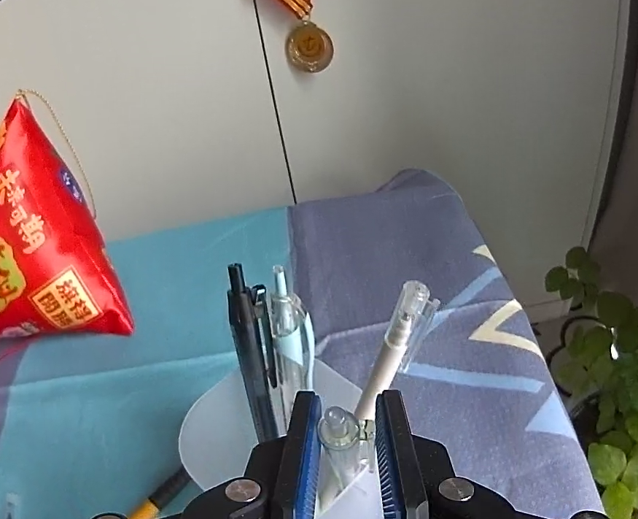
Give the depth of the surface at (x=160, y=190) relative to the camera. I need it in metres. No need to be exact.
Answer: The surface at (x=160, y=190) sits about 0.64 metres away.
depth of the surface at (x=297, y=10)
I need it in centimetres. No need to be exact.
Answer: Its depth is about 48 centimetres.
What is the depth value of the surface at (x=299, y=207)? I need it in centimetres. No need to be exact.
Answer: 44 centimetres.
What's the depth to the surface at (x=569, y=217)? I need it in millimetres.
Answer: Estimated at 729 millimetres.
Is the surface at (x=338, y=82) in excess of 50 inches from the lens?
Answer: no
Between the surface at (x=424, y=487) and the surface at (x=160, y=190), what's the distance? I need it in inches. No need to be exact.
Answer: Estimated: 25 inches.
